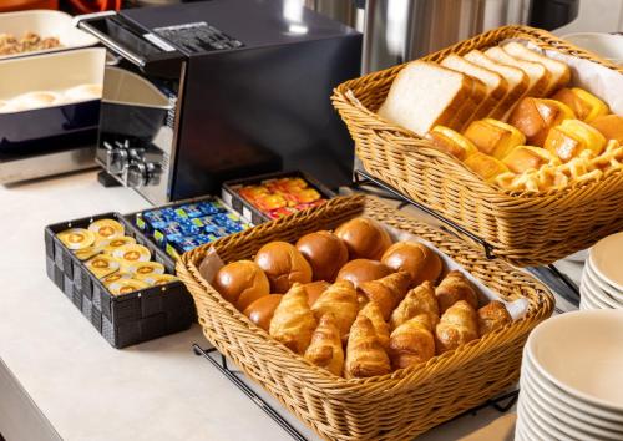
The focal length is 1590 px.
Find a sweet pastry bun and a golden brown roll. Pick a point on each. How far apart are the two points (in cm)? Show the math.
Sweet pastry bun: at (283, 265), depth ≈ 187.3 cm
Golden brown roll: at (293, 320), depth ≈ 173.8 cm
Offset in the image plane ≈ 5.8 cm
Depth offset = 187.3 − 173.8 = 13.5 cm
Total distance = √(offset in the image plane² + depth offset²) = √(5.8² + 13.5²) = 14.7 cm
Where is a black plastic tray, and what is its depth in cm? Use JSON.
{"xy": [123, 307], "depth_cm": 190.8}
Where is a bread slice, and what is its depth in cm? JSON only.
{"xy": [425, 96], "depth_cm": 187.3}
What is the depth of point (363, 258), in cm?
193.1
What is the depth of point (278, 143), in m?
2.24
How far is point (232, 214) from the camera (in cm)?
215.3
